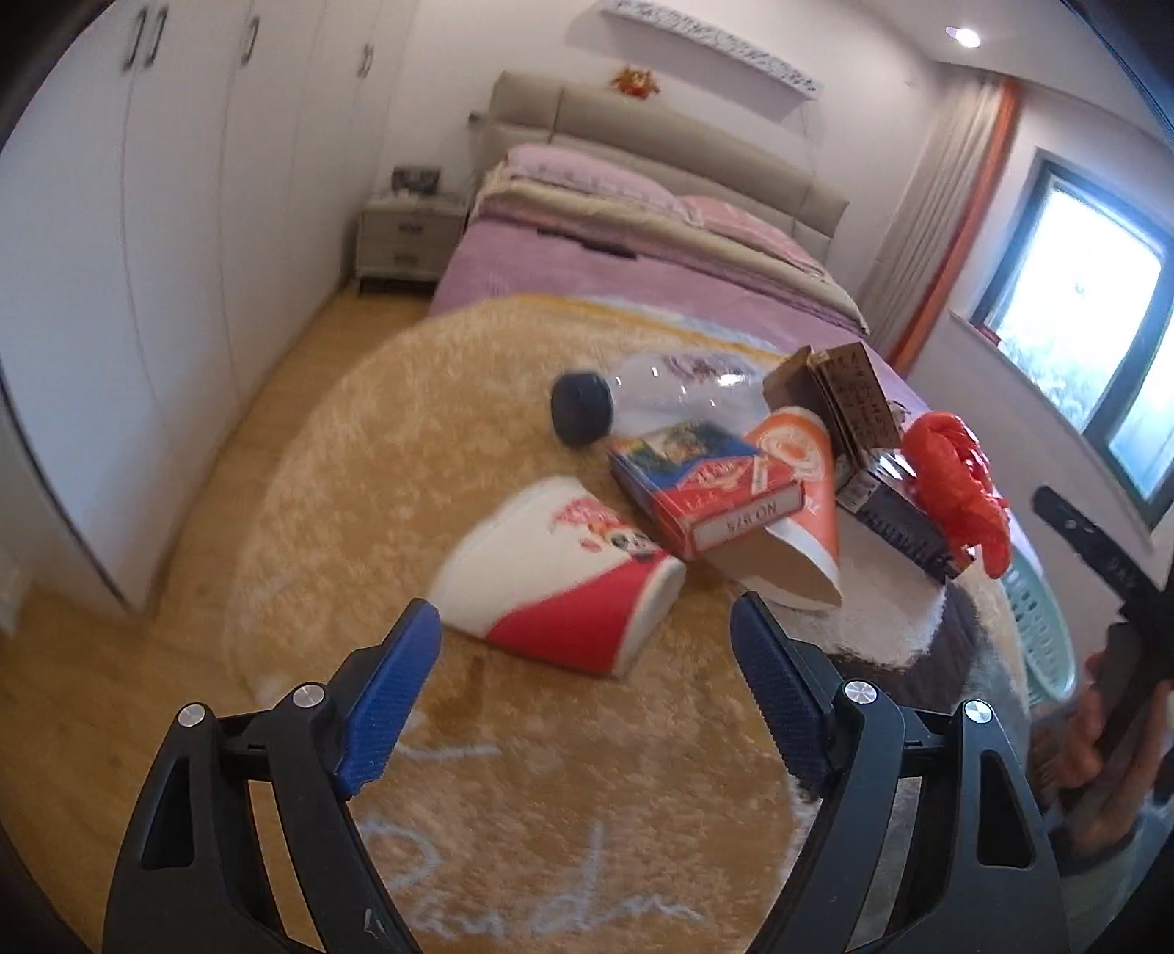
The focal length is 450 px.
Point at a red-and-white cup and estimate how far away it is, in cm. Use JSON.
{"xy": [556, 581], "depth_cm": 14.3}
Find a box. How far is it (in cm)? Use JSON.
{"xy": [703, 485], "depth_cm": 17.2}
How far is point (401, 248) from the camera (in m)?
1.618
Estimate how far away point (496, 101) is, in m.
1.390
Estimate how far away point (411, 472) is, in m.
0.195
